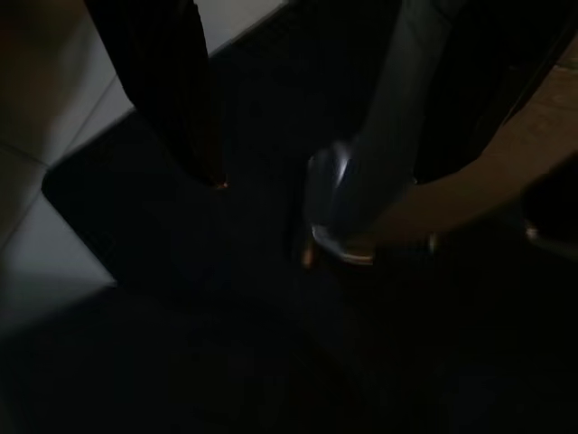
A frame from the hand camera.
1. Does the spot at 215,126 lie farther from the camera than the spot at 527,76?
yes
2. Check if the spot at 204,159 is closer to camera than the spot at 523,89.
no
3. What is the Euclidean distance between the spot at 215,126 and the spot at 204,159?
roughly 1.0cm
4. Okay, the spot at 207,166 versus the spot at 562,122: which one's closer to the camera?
the spot at 207,166
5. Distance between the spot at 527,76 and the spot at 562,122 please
roughly 7.7cm
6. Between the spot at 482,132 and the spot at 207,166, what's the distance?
roughly 6.6cm
